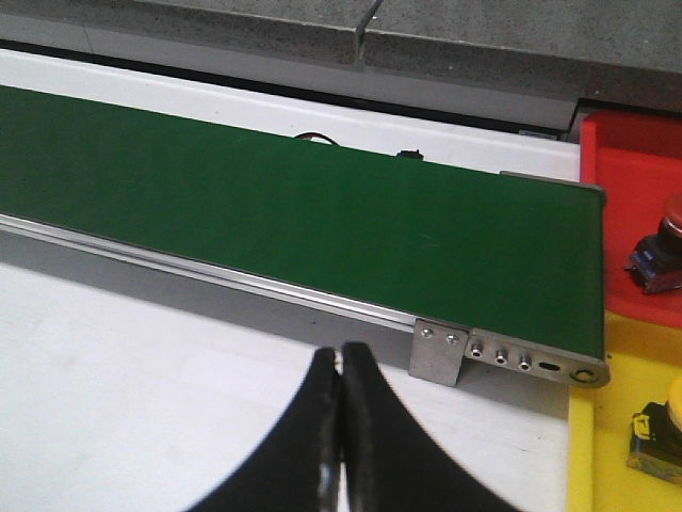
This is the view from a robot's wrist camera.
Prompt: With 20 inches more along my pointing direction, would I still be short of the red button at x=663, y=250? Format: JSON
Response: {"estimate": false}

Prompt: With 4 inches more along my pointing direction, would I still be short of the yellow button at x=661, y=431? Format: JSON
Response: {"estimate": true}

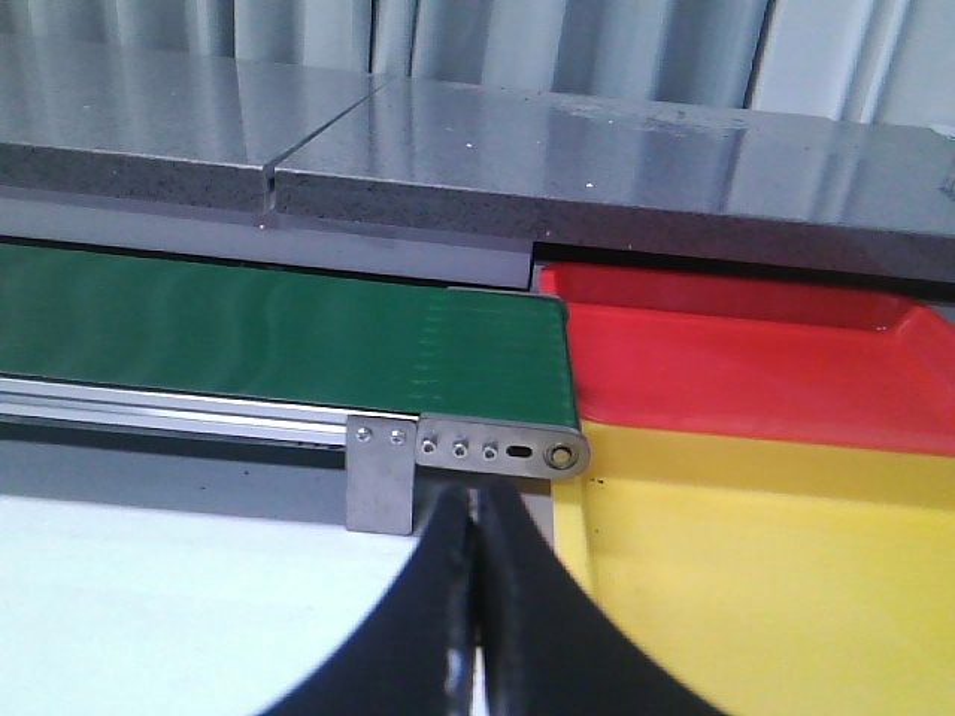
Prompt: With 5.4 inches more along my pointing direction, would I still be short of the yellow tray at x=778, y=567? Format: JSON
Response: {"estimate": true}

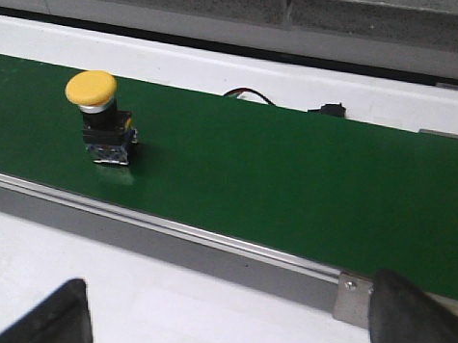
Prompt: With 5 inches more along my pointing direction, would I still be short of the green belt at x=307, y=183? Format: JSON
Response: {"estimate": true}

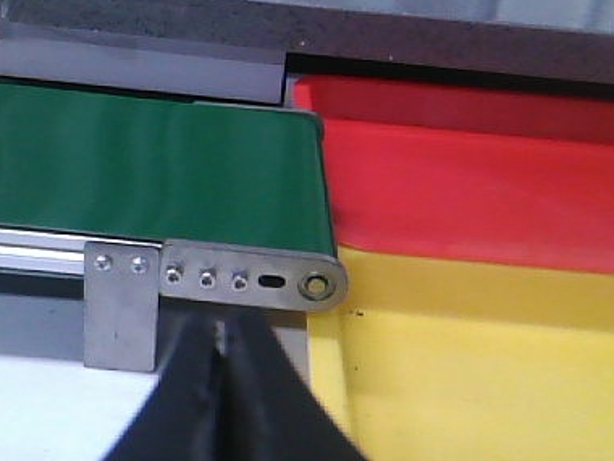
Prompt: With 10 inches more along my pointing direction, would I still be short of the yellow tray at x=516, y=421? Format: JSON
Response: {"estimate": false}

